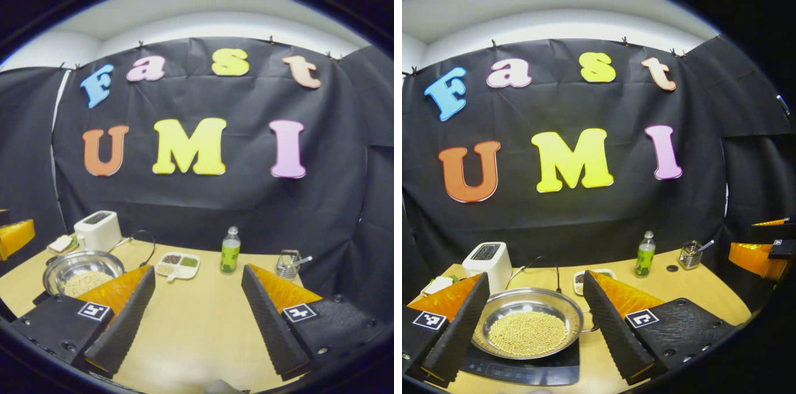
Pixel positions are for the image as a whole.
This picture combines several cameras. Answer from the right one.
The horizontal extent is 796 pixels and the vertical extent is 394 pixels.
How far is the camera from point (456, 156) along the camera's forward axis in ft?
2.064

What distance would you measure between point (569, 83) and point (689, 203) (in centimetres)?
90.4

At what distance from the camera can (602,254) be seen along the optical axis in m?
0.870

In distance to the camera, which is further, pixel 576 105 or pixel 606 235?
pixel 606 235

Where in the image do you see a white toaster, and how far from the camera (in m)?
(488,262), 0.473 m

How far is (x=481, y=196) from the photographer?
27.18 inches

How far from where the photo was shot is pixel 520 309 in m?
0.382

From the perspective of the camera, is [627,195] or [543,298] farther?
[627,195]

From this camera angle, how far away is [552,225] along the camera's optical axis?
2.575 ft

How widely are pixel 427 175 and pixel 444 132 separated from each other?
265 millimetres

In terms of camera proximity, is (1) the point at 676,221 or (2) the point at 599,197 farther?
(1) the point at 676,221

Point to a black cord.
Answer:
(558, 288)

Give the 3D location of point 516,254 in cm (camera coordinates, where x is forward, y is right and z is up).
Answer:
(76.0, -37.0, -31.5)

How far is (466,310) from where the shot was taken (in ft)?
0.214

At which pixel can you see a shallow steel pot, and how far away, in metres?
(527, 327), 0.328 metres

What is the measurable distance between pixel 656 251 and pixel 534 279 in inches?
25.72

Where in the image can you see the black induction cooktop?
[517,368]

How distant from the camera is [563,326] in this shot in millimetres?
354

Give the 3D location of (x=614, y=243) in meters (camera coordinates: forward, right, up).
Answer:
(0.876, 0.086, -0.251)

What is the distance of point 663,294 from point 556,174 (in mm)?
676

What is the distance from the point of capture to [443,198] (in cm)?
63.6
